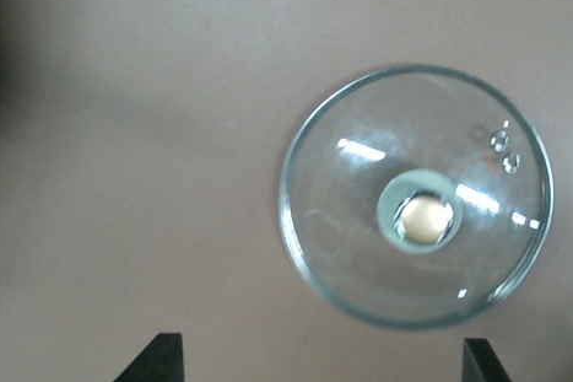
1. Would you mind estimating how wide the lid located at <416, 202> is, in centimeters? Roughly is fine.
24
